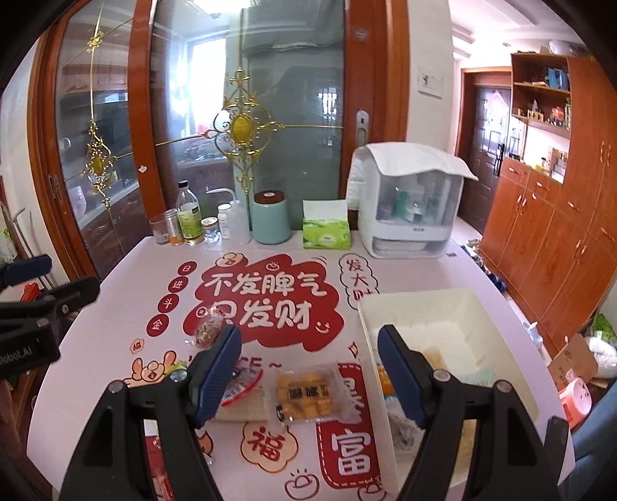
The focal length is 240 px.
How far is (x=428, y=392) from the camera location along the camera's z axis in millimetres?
68

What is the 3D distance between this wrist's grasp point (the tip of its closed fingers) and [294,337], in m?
0.296

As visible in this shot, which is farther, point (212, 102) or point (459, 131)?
point (459, 131)

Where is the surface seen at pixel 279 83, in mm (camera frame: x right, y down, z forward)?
(-84, -507, 509)

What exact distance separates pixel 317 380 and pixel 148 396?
10.52 inches

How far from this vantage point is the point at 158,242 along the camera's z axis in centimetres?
67.5

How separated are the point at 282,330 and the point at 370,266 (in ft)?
0.931

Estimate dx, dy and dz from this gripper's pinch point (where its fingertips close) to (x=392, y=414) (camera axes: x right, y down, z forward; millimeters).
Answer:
(106, 155, 117)

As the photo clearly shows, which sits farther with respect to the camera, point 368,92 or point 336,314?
point 368,92

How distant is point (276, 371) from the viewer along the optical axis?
0.350m

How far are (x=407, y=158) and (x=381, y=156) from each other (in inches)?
2.49

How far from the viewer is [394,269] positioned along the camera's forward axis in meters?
0.574

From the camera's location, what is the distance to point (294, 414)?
0.257m

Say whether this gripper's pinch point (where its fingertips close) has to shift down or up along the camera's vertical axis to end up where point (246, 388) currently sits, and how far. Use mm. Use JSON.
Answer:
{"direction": "down", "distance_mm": 143}

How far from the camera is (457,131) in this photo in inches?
89.06

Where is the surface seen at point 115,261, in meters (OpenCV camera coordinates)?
(-0.943, -0.020, 0.857)

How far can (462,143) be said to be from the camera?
2.288 metres

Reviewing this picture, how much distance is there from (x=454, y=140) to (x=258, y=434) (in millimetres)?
3422

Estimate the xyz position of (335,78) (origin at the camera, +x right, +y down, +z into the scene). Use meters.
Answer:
(0.073, -0.525, 0.503)

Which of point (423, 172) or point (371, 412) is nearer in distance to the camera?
point (371, 412)

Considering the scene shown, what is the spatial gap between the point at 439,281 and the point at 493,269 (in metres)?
1.772

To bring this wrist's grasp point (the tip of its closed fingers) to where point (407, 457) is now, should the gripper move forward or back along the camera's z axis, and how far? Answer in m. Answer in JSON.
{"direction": "forward", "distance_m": 0.071}

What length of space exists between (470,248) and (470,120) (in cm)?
173.9

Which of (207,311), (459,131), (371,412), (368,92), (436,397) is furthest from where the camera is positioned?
(459,131)

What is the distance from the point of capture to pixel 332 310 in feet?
1.520

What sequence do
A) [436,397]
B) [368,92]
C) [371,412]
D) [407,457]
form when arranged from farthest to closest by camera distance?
[368,92], [371,412], [407,457], [436,397]

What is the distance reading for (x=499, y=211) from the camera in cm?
155.0
